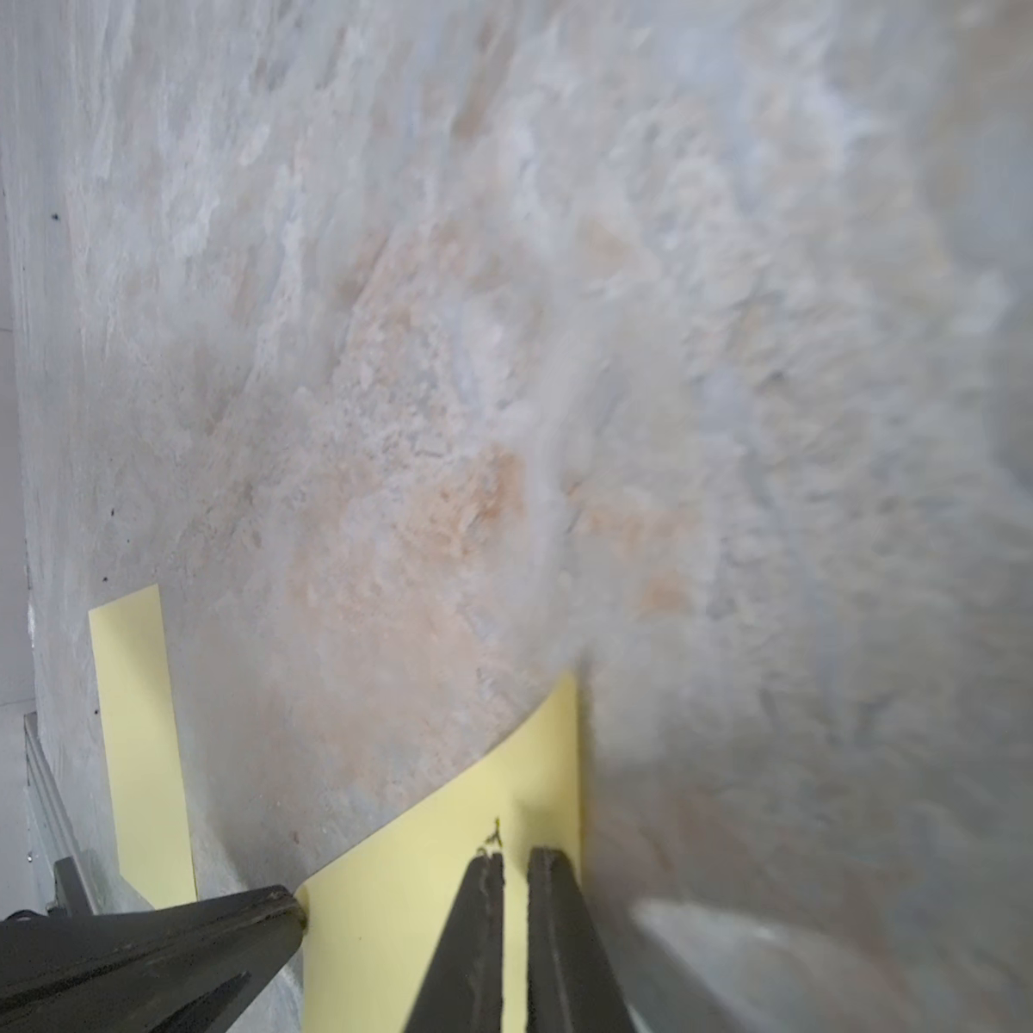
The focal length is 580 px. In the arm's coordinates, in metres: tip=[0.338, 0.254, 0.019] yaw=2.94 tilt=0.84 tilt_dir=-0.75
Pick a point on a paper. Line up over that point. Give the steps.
Paper: pixel (422, 911)
Going straight down, the gripper lands at: (551, 857)
Offset right in the picture: about -0.038 m
Offset up in the picture: about -0.027 m
Picture right, in the arm's axes = (cos(yaw), sin(yaw)) = (cos(2.94), sin(2.94)) = (-0.980, 0.200)
Picture up, in the arm's axes = (-sin(yaw), cos(yaw)) = (-0.200, -0.980)
Move = offset right * picture right + offset up * picture up = -0.038 * (-0.980, 0.200) + (-0.027) * (-0.200, -0.980) = (0.043, 0.019) m
New position = tip + move = (0.338, 0.254) + (0.043, 0.019) = (0.381, 0.273) m
Length of the move = sqrt(0.043^2 + 0.019^2) = 0.047 m
Already lined up (within 0.02 m)? 0.047 >= 0.02, so no
